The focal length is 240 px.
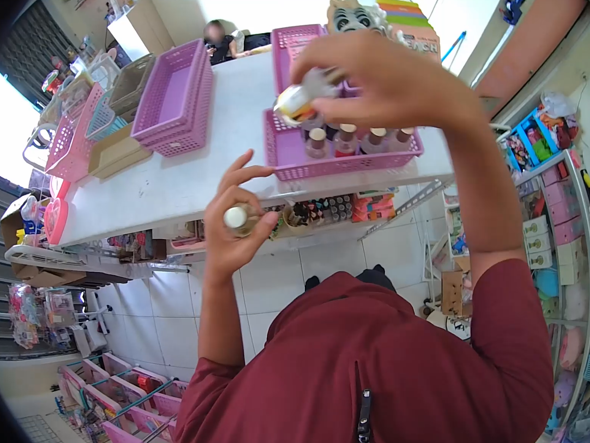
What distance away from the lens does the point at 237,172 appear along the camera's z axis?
0.284 m

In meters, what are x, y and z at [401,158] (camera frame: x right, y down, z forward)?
(0.171, -0.103, 0.344)

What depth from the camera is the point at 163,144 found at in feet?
1.251

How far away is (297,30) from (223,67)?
0.674 feet

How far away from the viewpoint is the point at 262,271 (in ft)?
4.650

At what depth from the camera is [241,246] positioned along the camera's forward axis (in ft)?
0.888

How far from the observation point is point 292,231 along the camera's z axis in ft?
2.729

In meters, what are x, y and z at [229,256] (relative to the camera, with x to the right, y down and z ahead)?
(-0.079, 0.041, 0.274)

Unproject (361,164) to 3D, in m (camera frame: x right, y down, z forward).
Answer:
(0.107, -0.091, 0.360)

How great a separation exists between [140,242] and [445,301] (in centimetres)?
124.9

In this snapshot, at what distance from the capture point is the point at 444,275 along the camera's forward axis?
32.54 inches

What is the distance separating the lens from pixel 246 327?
4.455ft

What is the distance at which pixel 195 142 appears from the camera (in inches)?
15.98

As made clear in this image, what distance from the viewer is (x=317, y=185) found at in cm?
39.2
